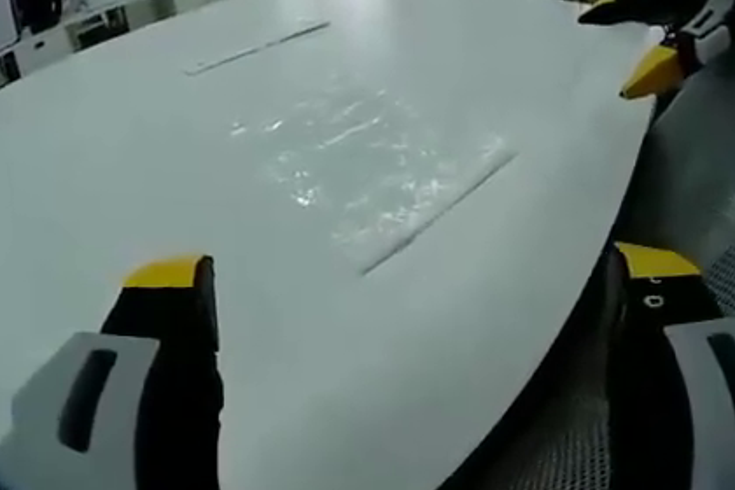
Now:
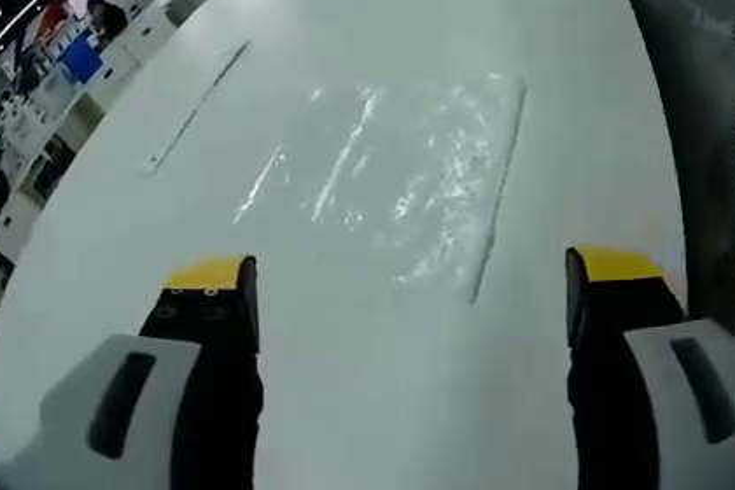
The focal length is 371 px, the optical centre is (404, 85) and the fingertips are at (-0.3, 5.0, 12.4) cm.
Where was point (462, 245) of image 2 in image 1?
[383, 237]
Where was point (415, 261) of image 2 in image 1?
[340, 229]
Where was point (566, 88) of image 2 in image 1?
[542, 171]
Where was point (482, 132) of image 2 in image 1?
[456, 170]
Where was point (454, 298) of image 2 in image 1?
[349, 267]
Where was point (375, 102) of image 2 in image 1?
[390, 114]
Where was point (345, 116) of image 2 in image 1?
[365, 112]
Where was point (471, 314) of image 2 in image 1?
[358, 282]
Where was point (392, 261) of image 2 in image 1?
[324, 221]
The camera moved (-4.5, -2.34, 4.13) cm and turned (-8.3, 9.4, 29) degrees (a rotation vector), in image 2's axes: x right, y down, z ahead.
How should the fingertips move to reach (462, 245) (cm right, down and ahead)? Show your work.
In image 1: (383, 237)
Lens distortion: small
Corrected for the turn = (383, 237) rotated by (8.3, -9.4, -29) degrees = (387, 186)
Disparity in x = 387 - 462 = -75 px
Pixels from centre = 387 - 404 = -17 px
Depth = (focal length * move right - pixels from centre * move ahead) / disparity = (371 * (-4.5) - (-17) * 4.13) / (-75) = (-1669.5 - (-70.21)) / (-75) = -1599.29 / (-75) = 21.3 cm
Right of the camera ~ 3.6 cm
Down from the camera ~ 9.9 cm
Offset = (right, down, depth) - fingertips = (3.6, 9.9, 21.3) - (-0.3, 5.0, 12.4) = (3.9, 4.9, 8.9) cm
Between the fingers? no
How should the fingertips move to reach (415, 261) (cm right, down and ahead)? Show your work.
In image 1: (340, 229)
Lens distortion: small
Corrected for the turn = (340, 229) rotated by (8.3, -9.4, -29) degrees = (347, 202)
Disparity in x = 347 - 415 = -68 px
Pixels from centre = 347 - 404 = -57 px
Depth = (focal length * move right - pixels from centre * move ahead) / disparity = (371 * (-4.5) - (-57) * 4.13) / (-68) = (-1669.5 - (-235.41)) / (-68) = -1434.09 / (-68) = 21.1 cm
Right of the camera ~ 0.7 cm
Down from the camera ~ 10.9 cm
Offset = (right, down, depth) - fingertips = (0.7, 10.9, 21.1) - (-0.3, 5.0, 12.4) = (1.0, 5.9, 8.7) cm
Between the fingers? no
